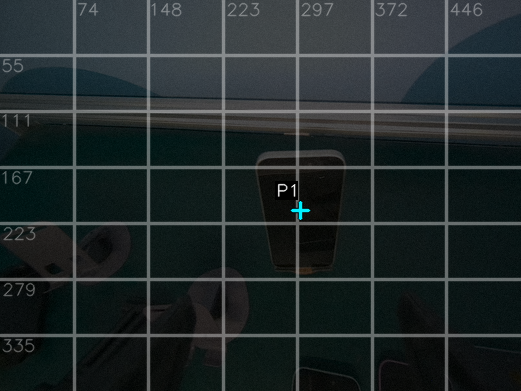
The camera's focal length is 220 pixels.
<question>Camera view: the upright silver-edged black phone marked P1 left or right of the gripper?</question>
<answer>Right</answer>
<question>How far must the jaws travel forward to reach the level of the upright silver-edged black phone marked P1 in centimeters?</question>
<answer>Roughly 10.3 cm</answer>
